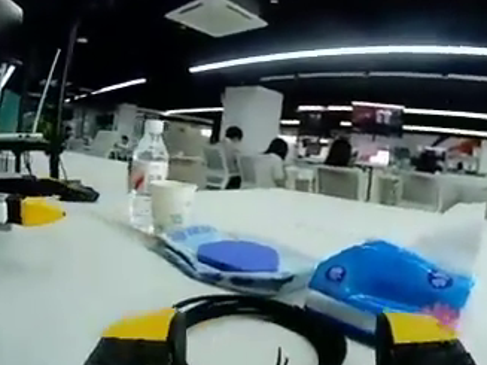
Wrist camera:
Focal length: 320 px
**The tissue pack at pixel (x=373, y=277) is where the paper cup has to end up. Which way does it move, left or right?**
Right.

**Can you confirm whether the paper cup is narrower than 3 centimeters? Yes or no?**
No.

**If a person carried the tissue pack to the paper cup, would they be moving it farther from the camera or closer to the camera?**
Farther.

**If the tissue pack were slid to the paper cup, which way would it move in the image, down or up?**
Up.

